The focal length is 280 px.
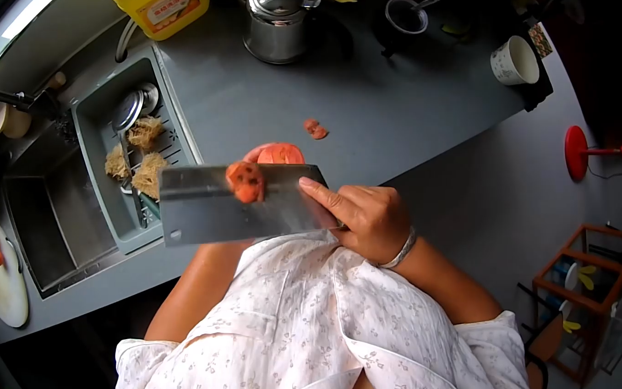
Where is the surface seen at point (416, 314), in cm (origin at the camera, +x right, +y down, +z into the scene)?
(10.1, 11.4, 23.8)

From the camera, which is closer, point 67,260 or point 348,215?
point 348,215

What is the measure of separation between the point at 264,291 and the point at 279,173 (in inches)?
5.28

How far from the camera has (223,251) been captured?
0.37 meters

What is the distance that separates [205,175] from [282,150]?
127 millimetres

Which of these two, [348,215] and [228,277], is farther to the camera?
[228,277]

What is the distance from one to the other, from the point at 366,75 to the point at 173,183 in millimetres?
425

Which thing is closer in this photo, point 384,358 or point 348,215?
point 384,358

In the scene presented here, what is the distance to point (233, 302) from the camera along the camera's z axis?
23.4cm

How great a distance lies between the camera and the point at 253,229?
26.3 centimetres

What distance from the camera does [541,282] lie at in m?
1.53

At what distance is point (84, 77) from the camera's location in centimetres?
48.4

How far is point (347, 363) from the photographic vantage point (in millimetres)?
187

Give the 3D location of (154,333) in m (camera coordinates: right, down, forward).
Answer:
(-0.210, 0.191, 0.308)

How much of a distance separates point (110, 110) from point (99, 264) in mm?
366

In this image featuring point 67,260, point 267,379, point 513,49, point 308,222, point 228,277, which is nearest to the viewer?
point 267,379

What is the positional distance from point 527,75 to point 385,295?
1.990ft

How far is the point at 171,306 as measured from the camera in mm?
323

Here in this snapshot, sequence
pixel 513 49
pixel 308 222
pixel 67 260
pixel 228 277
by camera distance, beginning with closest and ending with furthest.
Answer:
pixel 308 222 < pixel 228 277 < pixel 513 49 < pixel 67 260

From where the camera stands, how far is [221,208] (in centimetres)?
25.8

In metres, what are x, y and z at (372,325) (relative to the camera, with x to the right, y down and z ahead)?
(0.056, 0.115, 0.226)

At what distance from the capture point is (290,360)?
0.18m

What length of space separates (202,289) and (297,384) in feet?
0.73
